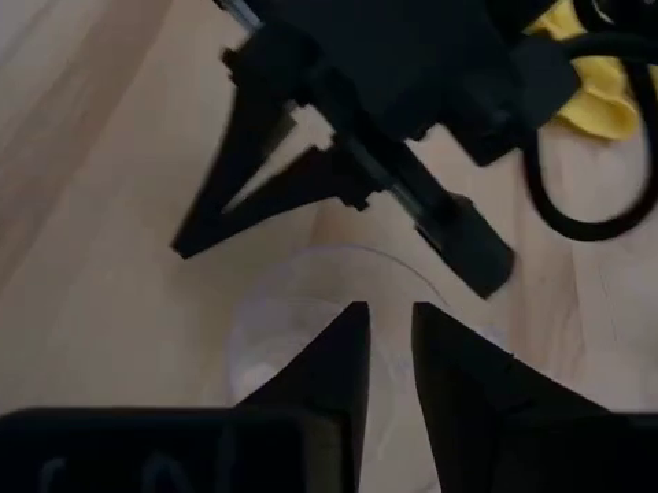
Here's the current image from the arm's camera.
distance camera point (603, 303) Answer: around 29.7 centimetres
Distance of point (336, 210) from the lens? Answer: around 24.6 centimetres
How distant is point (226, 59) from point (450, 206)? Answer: around 9.2 centimetres
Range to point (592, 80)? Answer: around 39.1 centimetres
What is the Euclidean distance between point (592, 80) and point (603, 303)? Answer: around 22.0 centimetres
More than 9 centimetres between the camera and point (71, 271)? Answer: yes
